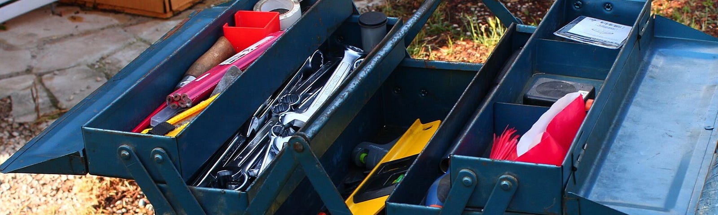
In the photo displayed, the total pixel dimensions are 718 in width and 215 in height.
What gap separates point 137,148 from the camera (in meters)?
2.07

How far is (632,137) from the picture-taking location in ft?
7.35

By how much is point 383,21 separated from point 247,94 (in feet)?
2.96

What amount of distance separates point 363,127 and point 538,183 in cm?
139

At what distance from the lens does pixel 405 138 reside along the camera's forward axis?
9.43ft

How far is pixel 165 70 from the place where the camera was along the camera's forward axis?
2553mm

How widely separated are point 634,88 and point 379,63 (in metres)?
0.83

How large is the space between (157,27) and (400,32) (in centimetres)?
298

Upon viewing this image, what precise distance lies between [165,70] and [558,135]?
1276 mm

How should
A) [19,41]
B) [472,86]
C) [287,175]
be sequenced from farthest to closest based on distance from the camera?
[19,41]
[472,86]
[287,175]

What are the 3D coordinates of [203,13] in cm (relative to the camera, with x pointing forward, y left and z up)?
(336, 68, 41)

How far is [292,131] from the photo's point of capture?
263 cm

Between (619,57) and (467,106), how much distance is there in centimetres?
48

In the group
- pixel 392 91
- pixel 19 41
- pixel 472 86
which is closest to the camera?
pixel 472 86

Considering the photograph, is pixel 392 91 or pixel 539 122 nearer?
pixel 539 122

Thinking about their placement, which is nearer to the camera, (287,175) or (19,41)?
(287,175)

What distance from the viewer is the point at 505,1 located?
543 cm

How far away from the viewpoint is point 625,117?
92.2 inches

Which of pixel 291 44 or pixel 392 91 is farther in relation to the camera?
pixel 392 91

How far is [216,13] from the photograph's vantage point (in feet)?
10.9

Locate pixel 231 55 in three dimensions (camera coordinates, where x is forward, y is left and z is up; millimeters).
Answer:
(2875, 475, 194)

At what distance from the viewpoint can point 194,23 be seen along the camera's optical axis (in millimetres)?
3252

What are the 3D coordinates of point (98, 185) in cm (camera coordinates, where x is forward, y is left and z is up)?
(374, 126, -38)
